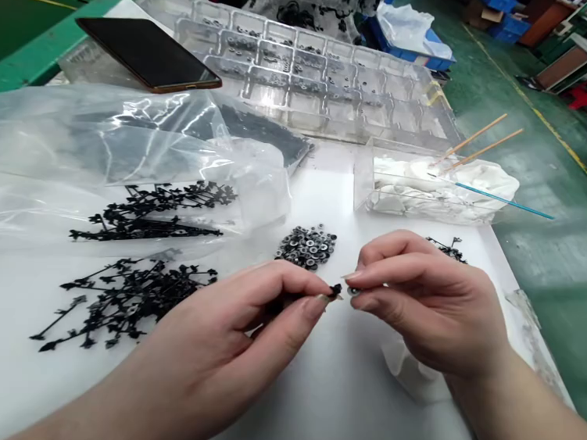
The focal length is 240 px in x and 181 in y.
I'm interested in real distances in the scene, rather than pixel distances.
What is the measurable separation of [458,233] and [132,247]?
369 mm

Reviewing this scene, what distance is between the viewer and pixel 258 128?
29.5 centimetres

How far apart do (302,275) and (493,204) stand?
0.289 m

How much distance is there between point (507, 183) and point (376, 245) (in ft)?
0.888

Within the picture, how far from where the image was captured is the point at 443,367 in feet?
0.437

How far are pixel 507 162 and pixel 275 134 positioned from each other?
2598 mm

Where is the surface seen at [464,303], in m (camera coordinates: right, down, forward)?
(0.098, 0.064, 0.125)

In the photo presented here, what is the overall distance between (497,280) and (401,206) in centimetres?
18.3

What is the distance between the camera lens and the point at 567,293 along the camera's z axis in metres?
1.279

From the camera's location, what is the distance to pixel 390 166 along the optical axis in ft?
1.011

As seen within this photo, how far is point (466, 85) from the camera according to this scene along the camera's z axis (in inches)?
84.98

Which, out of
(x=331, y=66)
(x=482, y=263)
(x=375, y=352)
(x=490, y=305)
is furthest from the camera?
(x=331, y=66)

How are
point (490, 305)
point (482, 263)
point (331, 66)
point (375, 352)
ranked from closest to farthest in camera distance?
1. point (490, 305)
2. point (375, 352)
3. point (482, 263)
4. point (331, 66)

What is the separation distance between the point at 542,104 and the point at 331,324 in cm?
438.0

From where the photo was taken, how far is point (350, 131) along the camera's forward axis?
355mm

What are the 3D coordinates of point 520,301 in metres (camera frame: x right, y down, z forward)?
(0.297, 0.143, 0.272)

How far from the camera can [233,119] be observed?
28.8cm

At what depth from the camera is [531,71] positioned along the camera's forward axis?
2.558 meters

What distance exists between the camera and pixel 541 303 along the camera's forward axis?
119.0cm

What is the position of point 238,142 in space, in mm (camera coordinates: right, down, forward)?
(-58, -115, 280)

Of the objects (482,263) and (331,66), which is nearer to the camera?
(482,263)

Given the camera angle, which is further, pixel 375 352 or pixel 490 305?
pixel 375 352
